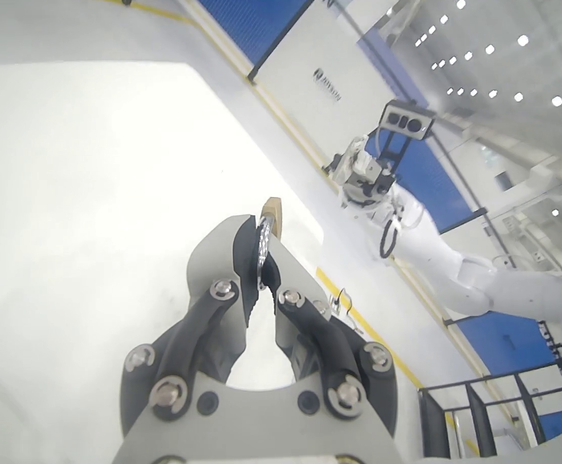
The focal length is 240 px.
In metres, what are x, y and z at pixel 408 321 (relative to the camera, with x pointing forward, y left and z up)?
(2.816, -1.466, -1.031)

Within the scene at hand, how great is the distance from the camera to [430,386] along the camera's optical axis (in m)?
2.359

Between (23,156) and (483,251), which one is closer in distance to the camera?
(23,156)

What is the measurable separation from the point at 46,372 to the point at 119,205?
194mm

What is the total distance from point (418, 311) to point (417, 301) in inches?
9.69

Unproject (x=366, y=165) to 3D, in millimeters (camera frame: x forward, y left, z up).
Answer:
(285, -98, 76)

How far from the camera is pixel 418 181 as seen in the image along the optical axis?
2940 millimetres

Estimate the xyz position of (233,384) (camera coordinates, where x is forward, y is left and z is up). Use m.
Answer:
(0.300, 0.061, -0.195)

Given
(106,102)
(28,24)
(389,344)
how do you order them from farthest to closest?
(389,344) → (28,24) → (106,102)

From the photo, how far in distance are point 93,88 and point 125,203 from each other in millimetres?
211

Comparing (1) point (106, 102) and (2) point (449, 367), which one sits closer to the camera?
(1) point (106, 102)

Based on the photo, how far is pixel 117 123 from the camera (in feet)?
1.152

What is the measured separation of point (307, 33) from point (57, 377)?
10.434 ft

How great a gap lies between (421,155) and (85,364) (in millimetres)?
3274

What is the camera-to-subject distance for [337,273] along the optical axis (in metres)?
2.149

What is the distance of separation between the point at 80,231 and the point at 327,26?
119.35 inches

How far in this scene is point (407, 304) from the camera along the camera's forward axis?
10.131ft

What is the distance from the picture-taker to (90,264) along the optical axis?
23.9 centimetres

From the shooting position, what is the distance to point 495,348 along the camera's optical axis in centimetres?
351.1

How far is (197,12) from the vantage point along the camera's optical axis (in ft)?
8.679

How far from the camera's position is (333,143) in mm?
2995

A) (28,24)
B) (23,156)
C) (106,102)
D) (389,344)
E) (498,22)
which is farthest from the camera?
(498,22)

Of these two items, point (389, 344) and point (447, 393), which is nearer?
point (389, 344)
